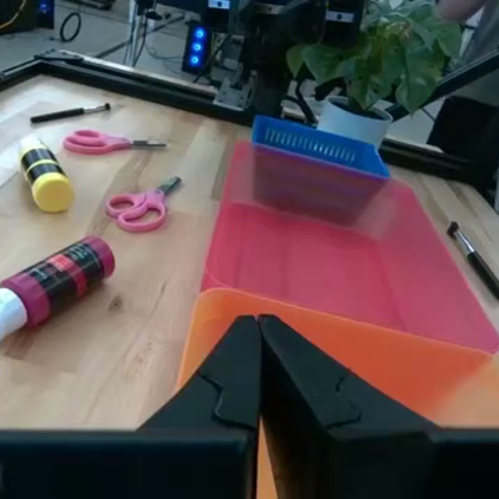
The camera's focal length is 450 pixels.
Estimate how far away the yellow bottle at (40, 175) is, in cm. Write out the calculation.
Physical span ≈ 2.9 cm
Edges: (28, 182), (59, 166)
Span in the image = sqrt((59 - 28)^2 + (182 - 166)^2) = 35 px
Depth = focal length * physical span / span in the image = 450 * 2.9 / 35 = 37.3 cm
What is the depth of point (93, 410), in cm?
24.6
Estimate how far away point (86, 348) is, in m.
0.28
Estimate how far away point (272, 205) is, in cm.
49.6
